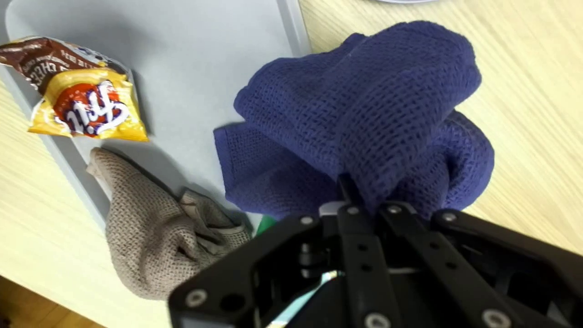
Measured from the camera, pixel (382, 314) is 7.0 centimetres away.
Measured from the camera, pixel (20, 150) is 38.5 centimetres away.
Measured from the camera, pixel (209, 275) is 9.1 centimetres away.
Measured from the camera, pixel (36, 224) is 42.7 centimetres away.
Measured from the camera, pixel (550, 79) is 35.2 centimetres away.
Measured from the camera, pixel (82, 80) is 32.2 centimetres away.
